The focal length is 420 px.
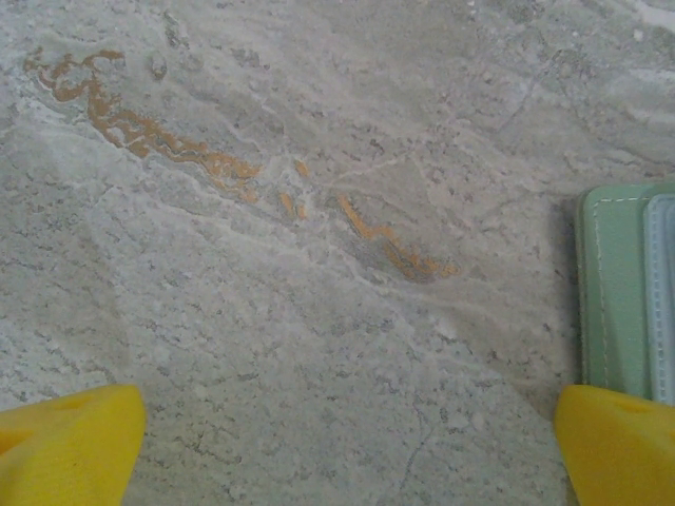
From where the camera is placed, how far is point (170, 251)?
10.4cm

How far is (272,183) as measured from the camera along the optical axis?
103mm

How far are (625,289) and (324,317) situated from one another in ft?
0.22

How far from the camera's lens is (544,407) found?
0.312 feet

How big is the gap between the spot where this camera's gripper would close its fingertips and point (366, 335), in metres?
0.02

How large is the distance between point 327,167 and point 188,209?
3.7 centimetres

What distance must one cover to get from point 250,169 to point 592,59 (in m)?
0.09

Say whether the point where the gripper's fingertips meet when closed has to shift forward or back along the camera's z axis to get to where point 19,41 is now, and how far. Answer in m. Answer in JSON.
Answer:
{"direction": "forward", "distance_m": 0.018}

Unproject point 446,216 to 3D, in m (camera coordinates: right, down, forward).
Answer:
(0.025, -0.009, 0.100)

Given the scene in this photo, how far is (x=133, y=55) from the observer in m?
0.11

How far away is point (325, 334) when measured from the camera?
0.10m

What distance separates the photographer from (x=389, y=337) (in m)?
0.10

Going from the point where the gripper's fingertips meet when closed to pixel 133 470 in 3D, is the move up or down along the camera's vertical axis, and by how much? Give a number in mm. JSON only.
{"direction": "down", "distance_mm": 18}

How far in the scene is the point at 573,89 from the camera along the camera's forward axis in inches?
3.94

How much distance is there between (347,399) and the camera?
9.8 centimetres

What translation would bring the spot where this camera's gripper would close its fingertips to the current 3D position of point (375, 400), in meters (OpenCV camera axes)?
(0.007, 0.000, 0.005)

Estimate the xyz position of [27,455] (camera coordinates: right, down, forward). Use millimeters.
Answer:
(-48, 31, 62)

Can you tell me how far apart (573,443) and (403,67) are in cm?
9.5

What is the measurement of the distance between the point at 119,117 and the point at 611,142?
12.4 centimetres

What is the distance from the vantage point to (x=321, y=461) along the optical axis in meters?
0.10

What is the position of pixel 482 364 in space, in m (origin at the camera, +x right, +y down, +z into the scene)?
(0.033, 0.026, 0.097)

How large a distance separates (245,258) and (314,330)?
2.5cm
